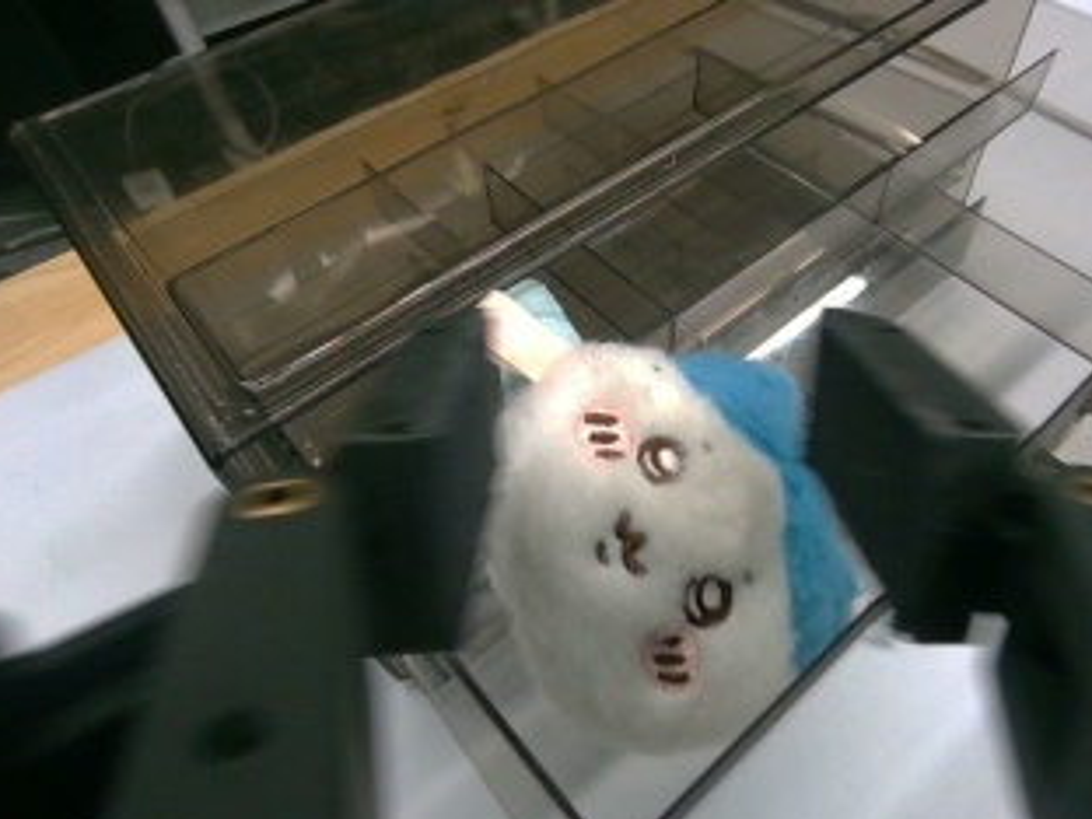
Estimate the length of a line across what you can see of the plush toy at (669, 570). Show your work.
True span: about 5.8 cm
Opposite edges: (667, 751), (673, 359)
Apparent span = sqrt((673 - 667)^2 + (751 - 359)^2) = 392 px
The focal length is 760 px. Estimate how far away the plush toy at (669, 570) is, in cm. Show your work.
Depth = focal length * true span / apparent span = 760 * 5.8 / 392 = 11.2 cm
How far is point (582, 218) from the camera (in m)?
0.15
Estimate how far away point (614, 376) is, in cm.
11.1
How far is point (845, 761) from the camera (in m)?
0.18
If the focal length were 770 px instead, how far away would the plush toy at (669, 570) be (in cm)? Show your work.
Depth = focal length * true span / apparent span = 770 * 5.8 / 392 = 11.4 cm
